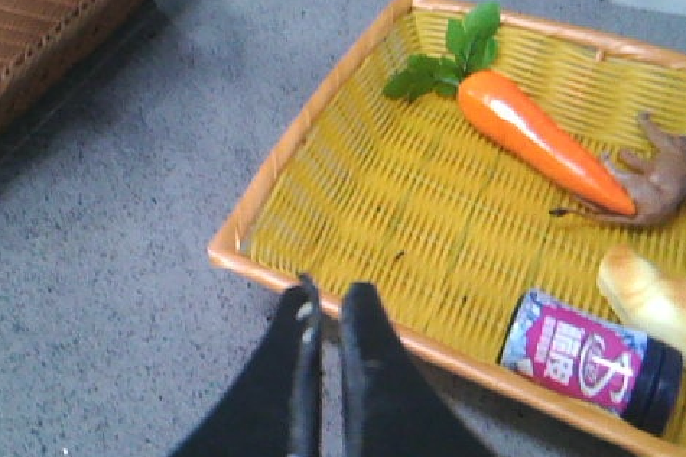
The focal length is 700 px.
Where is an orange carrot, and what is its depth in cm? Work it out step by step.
Pixel: (496, 106)
Edge pixels: (465, 78), (609, 210)
Span in pixels = √((609 - 465)² + (210 - 78)²) = 195 px
Physical span ≈ 13.1 cm
Distance = focal length × physical span / span in pixels = 700 × 13.1 / 195 = 47.0 cm
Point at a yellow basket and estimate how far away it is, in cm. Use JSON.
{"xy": [380, 190], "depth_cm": 47.8}
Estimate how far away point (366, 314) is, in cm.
9.8
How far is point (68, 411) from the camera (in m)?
0.381
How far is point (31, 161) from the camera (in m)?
0.515
